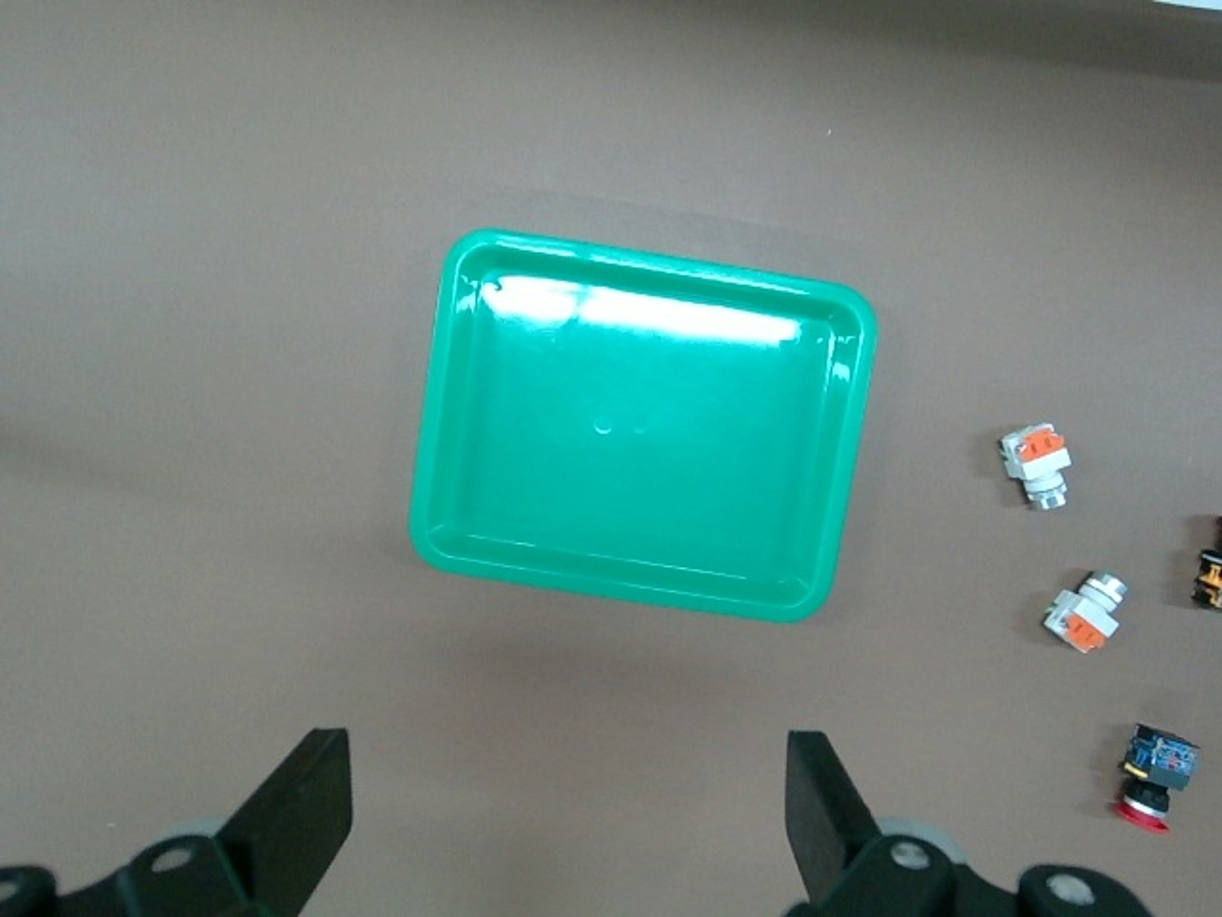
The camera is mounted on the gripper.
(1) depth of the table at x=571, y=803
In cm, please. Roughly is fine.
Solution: I'd estimate 62 cm.
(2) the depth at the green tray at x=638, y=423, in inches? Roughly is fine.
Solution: It's 23 in away.
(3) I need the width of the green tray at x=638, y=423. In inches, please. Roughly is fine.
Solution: Close to 13 in.
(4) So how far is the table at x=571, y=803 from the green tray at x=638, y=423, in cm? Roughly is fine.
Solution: Looks like 32 cm.
